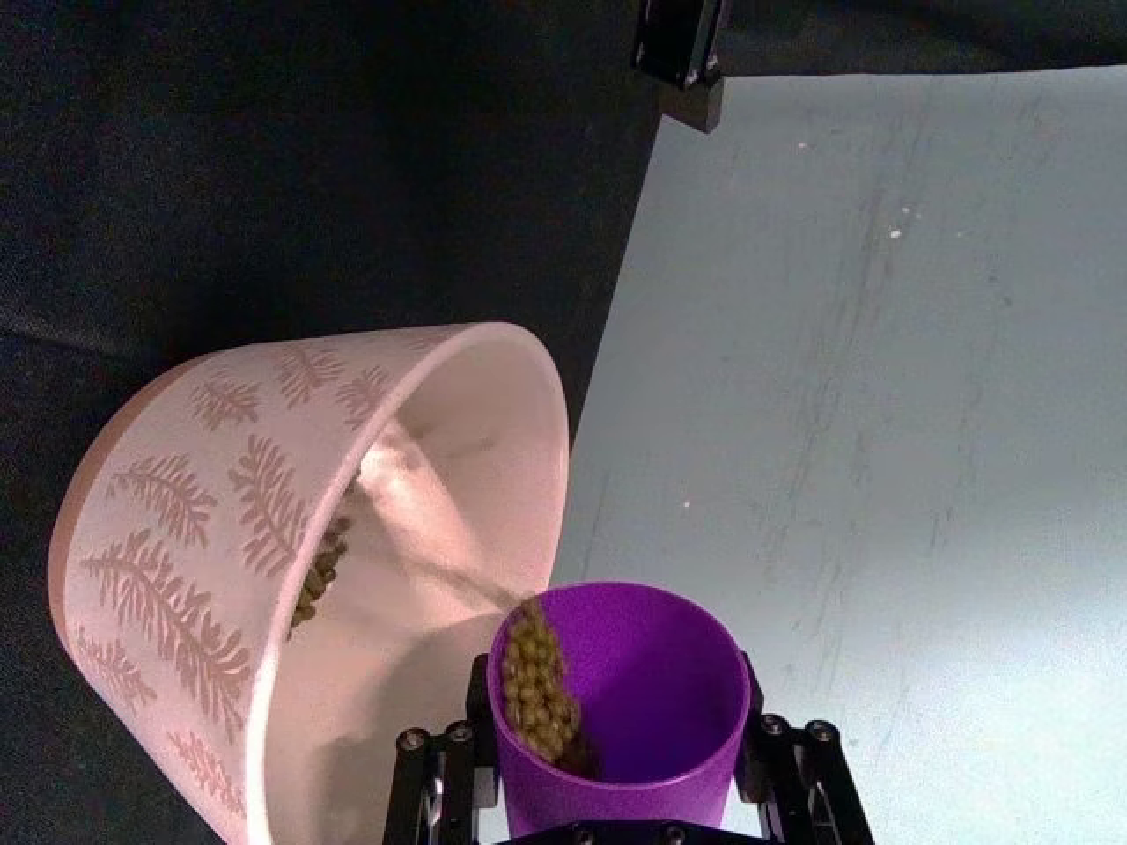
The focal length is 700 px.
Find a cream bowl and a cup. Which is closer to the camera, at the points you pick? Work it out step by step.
Cream bowl: at (266, 583), depth ~ 11.1 cm
Cup: at (617, 706), depth ~ 16.8 cm
Depths: 11.1 < 16.8
Answer: cream bowl
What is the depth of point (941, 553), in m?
0.651
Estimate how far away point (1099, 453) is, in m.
0.626
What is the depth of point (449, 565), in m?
0.230
